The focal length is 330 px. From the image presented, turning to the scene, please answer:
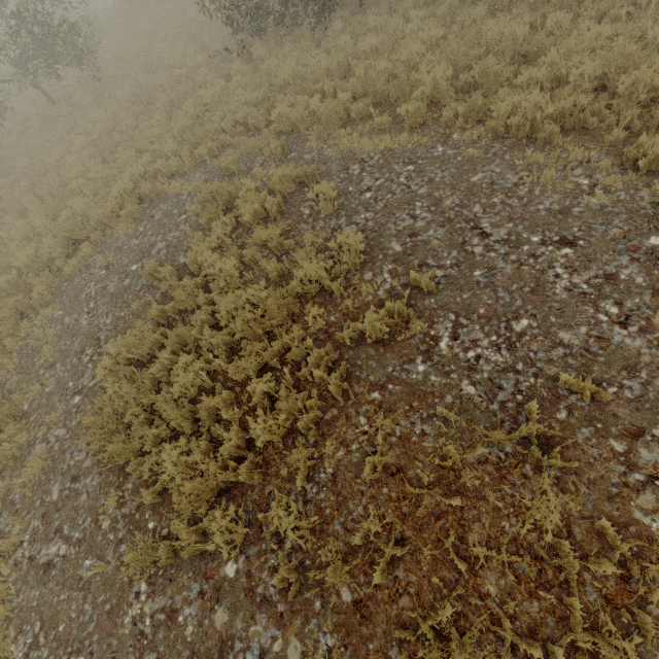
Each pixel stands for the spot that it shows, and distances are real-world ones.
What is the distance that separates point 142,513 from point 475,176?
790 cm

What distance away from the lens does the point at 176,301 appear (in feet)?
21.1

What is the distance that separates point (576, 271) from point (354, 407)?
3666 mm

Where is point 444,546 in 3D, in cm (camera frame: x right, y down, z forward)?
(122, 231, 351)

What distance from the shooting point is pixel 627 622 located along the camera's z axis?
2.88m

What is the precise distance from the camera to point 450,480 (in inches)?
150

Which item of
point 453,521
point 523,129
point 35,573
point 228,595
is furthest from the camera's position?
point 523,129

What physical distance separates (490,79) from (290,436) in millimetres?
8257

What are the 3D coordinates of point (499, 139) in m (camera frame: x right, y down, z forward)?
(3.37, -3.75, 6.51)

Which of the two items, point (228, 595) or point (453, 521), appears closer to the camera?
point (453, 521)

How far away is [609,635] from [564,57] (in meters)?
9.28

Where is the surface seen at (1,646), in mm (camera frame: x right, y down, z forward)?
(-4358, 4208, 4379)

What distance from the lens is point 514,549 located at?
11.0 ft

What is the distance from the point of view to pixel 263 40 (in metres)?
13.2

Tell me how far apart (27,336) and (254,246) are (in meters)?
6.22

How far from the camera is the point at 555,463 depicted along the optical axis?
3.40 m

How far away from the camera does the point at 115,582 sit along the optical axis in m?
4.38

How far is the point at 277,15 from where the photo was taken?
38.3ft

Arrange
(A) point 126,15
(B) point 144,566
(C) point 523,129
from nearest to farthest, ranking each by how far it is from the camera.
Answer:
(B) point 144,566
(C) point 523,129
(A) point 126,15

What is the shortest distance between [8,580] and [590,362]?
8573 millimetres

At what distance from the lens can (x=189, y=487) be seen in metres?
4.03

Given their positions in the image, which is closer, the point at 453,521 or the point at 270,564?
the point at 453,521

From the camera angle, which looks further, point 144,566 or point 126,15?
point 126,15
